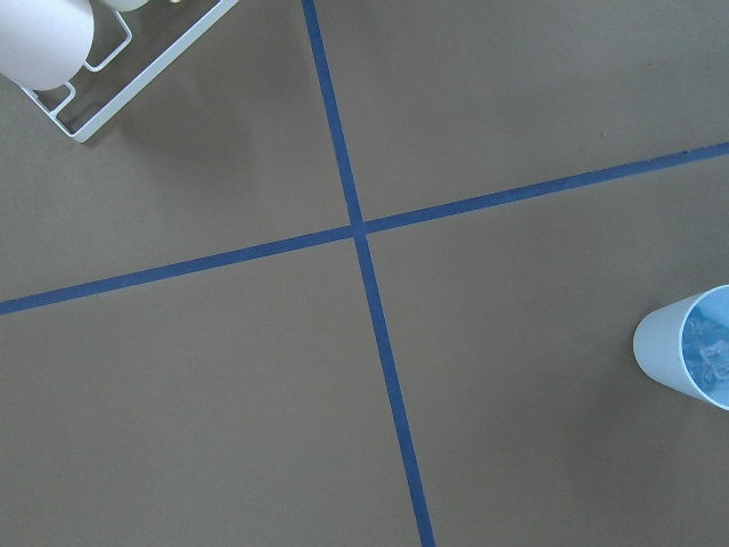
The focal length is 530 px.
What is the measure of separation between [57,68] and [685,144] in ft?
1.496

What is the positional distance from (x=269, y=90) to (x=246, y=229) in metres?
0.115

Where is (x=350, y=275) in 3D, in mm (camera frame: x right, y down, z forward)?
(-12, -1, 410)

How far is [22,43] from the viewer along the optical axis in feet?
1.030

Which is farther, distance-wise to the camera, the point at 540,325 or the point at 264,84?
the point at 264,84

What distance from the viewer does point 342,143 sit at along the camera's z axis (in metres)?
0.421

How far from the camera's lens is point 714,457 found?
15.32 inches

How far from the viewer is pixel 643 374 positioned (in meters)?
0.397

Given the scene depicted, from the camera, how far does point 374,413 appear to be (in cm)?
39.8

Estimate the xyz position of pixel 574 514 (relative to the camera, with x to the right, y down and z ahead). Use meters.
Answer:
(0.153, 0.174, 0.387)

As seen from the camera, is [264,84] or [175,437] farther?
[264,84]

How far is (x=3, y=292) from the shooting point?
0.415 metres

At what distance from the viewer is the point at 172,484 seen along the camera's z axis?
39.6cm

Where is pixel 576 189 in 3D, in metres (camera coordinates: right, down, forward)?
(0.165, -0.068, 0.413)

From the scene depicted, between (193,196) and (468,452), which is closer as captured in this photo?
(468,452)

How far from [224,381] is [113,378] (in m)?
0.086

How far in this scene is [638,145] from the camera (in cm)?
41.5

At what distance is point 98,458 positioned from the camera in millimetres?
399

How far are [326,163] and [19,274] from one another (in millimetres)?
257

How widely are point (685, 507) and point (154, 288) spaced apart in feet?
1.410

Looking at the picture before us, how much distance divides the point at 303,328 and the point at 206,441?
111mm
